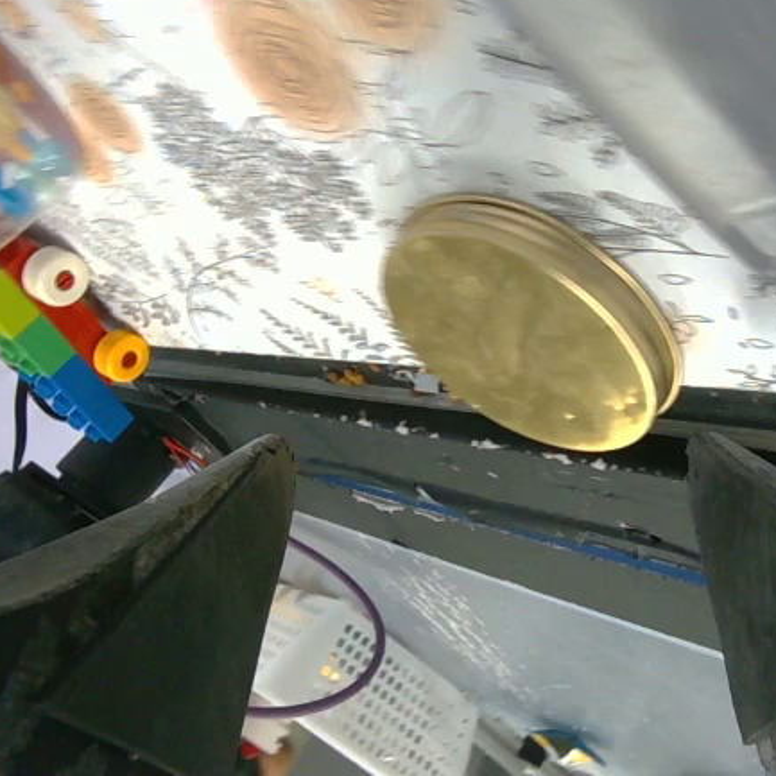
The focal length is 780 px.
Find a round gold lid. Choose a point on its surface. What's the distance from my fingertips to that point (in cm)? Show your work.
Where the fingertips would meet: at (488, 450), depth ≈ 14.9 cm
Round gold lid: at (534, 327), depth ≈ 19.2 cm
Ahead = object depth − fingertip depth = 19.2 − 14.9 = 4.3 cm
Right of the fingertips ≈ 1.1 cm
Down from the fingertips ≈ -2.5 cm
Total distance = √(ahead² + right² + down²) = √(4.3² + 1.1² + (-2.5)²) = 5.1 cm
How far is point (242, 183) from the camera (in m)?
0.24
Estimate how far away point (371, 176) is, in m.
0.20
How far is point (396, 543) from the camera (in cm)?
44.7
